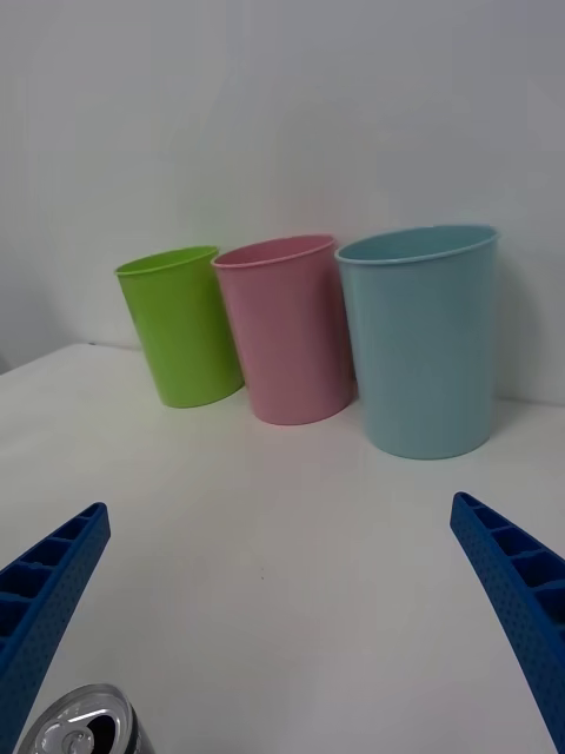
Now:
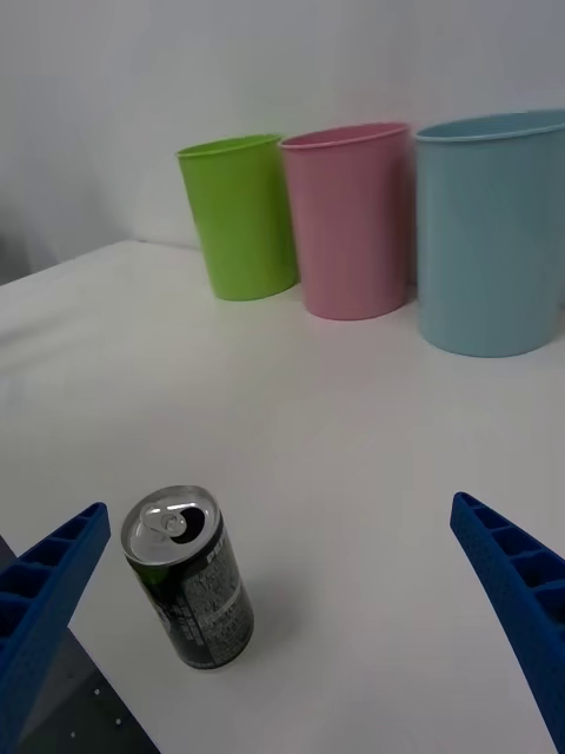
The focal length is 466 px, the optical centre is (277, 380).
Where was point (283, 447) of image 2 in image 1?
[227, 583]
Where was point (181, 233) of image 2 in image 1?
[130, 336]
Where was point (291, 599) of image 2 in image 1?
out of view
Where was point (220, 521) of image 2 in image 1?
[134, 727]
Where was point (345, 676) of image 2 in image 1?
out of view
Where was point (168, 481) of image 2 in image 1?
[102, 637]
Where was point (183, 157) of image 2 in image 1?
[121, 274]
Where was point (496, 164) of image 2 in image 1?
[413, 283]
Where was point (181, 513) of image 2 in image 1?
[89, 725]
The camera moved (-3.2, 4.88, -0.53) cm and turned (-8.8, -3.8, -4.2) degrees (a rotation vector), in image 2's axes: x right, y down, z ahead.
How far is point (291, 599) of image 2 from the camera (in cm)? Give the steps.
Match in image 1: out of view, so can't triangulate
Depth ≈ 30.4 cm
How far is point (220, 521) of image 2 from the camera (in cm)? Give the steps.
Match in image 1: (134, 727)
Lens distortion: too large to triangulate
Depth ≈ 24.4 cm
